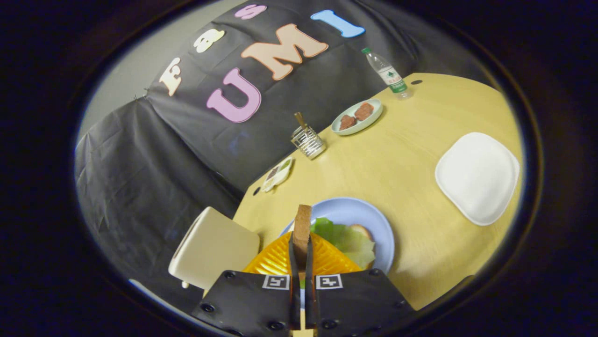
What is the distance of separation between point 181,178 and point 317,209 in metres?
0.877

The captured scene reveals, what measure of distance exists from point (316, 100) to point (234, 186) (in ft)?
2.695

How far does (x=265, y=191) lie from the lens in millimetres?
555

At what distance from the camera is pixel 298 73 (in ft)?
2.024

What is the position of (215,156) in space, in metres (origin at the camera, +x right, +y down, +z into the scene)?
(-0.573, -0.134, 0.876)

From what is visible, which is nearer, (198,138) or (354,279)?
(354,279)

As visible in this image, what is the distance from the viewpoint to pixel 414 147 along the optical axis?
0.770ft

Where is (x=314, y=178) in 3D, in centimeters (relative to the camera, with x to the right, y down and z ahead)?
(2.8, 1.2, 40.8)

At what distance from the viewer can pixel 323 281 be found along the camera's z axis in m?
0.063

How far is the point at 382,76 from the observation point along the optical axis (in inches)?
13.21

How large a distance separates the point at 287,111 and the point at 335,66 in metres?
0.385

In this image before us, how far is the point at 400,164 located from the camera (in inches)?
9.25

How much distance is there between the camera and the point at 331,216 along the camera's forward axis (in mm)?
240

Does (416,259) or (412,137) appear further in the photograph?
(412,137)

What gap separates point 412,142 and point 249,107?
792mm

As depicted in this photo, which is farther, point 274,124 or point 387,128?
point 274,124

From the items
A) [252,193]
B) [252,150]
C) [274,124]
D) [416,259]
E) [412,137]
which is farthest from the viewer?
[252,150]

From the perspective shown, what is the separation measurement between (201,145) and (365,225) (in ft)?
3.402

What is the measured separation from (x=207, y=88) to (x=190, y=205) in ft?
2.633

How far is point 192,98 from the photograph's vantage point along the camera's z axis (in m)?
0.667

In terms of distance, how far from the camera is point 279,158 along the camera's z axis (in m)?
0.903

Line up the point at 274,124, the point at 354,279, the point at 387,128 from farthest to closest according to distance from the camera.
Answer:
the point at 274,124 > the point at 387,128 > the point at 354,279

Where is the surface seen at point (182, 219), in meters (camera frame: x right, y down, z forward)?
(-0.651, 0.275, 0.596)
